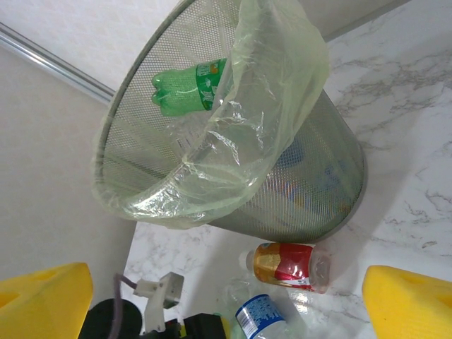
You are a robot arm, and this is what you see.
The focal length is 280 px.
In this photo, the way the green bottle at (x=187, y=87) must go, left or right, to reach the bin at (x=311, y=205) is right.
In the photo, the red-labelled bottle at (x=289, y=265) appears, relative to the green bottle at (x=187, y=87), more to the right.
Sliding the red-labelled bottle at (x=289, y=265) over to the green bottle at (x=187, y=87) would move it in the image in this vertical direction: up.
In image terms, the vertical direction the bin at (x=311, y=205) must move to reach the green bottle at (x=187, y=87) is up.
